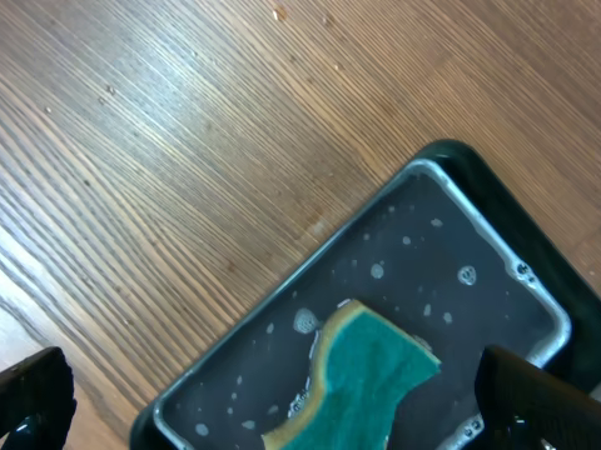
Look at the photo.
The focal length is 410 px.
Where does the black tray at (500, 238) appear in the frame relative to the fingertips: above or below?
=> The black tray at (500, 238) appears above the fingertips in the frame.
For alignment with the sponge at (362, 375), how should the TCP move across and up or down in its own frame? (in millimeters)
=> Move 54 mm right and 120 mm down.
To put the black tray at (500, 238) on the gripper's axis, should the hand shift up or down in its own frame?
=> Move down.
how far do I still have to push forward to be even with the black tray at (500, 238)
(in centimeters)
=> Around 17.5 cm forward.
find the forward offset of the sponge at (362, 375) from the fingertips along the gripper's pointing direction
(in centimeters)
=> It's 11.2 cm.
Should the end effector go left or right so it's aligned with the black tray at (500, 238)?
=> right
